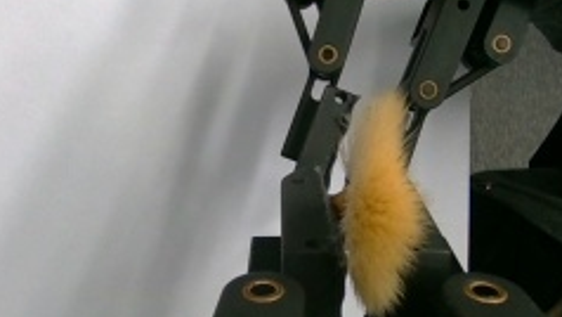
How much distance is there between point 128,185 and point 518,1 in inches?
6.90

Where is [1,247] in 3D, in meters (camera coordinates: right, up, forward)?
(-0.116, -0.037, 0.213)

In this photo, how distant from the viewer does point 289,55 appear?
29.2 cm

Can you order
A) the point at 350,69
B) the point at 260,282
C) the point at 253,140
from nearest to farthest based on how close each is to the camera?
the point at 260,282 < the point at 253,140 < the point at 350,69

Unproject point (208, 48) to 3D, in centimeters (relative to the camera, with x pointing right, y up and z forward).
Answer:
(-3.9, 6.0, 28.5)

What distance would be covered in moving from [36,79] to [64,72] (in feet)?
0.045

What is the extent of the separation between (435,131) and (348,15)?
0.519ft

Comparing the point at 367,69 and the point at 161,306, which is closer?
the point at 161,306

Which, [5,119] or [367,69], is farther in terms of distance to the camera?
[367,69]

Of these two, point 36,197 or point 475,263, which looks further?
point 475,263

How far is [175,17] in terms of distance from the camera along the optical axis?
0.292m

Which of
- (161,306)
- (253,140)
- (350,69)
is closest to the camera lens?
(161,306)

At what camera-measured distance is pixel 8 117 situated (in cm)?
24.4

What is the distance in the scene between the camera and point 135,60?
0.272 meters

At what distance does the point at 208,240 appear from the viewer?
0.756 feet

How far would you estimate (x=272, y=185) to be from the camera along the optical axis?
25.0 cm

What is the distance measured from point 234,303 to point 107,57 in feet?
0.747

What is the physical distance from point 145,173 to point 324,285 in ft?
0.575

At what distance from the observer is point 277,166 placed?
10.07 inches

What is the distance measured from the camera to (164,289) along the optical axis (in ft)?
0.709

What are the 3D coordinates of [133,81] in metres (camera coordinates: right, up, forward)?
(-0.075, 0.039, 0.265)

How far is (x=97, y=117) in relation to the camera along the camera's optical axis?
0.825 ft

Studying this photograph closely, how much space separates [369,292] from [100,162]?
0.188m
